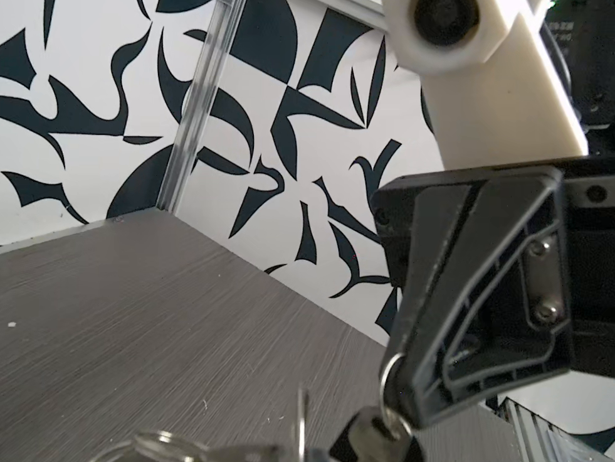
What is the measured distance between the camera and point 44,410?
35.7 cm

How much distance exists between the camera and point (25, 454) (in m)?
0.320

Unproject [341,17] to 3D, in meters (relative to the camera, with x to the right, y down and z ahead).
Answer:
(0.056, -0.335, 0.712)

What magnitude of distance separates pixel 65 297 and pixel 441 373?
49.6 centimetres

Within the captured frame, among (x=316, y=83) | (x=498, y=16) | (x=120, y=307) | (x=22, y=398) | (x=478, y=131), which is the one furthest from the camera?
(x=316, y=83)

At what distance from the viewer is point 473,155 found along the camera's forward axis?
0.166m

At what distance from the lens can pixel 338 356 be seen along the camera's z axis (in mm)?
638

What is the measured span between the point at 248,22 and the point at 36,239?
488mm

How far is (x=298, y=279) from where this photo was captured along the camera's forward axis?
82.4 centimetres

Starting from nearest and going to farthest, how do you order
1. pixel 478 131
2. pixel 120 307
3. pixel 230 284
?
pixel 478 131 → pixel 120 307 → pixel 230 284

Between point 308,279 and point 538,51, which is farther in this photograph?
point 308,279

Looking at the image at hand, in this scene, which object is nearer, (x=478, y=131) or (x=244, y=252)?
(x=478, y=131)

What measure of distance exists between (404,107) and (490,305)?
2.004 ft

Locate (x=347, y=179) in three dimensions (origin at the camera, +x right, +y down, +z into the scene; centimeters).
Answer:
(7.2, -8.6, 76.2)

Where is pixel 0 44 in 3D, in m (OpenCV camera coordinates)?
(-0.331, -0.187, 0.443)

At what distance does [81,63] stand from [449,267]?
582 mm

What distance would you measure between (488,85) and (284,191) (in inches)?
26.11

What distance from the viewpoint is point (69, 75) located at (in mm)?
537

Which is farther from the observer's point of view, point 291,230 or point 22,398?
point 291,230

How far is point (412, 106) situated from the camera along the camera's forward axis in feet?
2.317

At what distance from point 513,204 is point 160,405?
39.4cm

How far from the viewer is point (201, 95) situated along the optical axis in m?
0.793

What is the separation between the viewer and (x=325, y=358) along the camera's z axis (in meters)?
0.615
